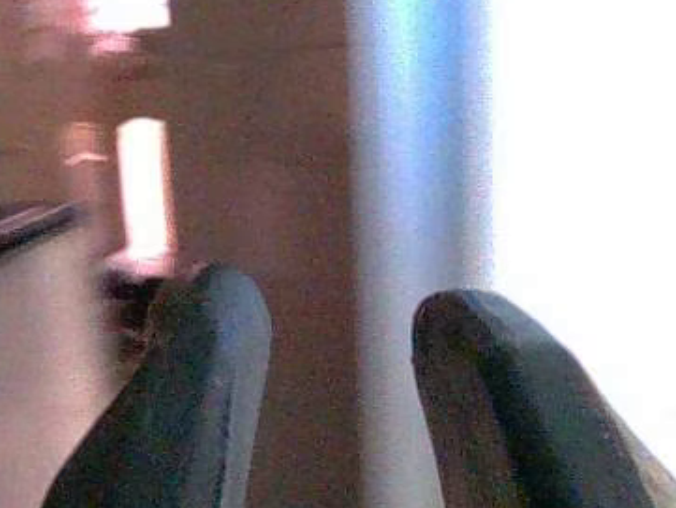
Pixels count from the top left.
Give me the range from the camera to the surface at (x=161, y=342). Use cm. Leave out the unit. 7.8
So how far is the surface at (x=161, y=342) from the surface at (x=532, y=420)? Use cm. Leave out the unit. 3.7
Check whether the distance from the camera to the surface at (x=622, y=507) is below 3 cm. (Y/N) N.
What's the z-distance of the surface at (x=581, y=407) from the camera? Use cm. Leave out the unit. 7.2
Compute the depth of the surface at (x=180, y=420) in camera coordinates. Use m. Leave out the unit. 0.067
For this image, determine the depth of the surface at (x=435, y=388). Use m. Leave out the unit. 0.097
